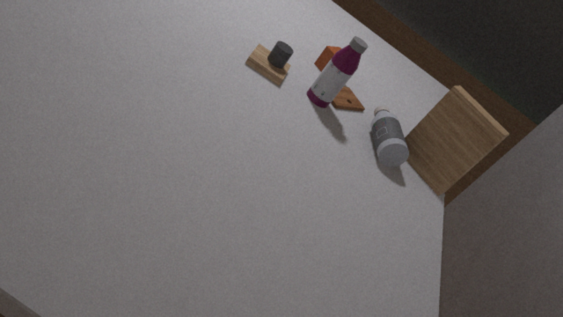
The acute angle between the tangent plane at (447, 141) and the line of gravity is 0°.
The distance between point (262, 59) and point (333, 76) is 129 millimeters.
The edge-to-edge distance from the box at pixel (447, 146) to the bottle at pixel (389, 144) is 15 millimeters.
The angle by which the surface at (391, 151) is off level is 90°.
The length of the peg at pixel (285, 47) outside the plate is 34 millimeters.
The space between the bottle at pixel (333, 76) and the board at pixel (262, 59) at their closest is 50 millimeters.
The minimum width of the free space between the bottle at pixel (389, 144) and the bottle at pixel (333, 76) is 85 millimeters.
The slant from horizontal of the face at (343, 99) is 2°.
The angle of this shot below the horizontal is 33°.
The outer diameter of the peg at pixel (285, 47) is 35 millimeters.
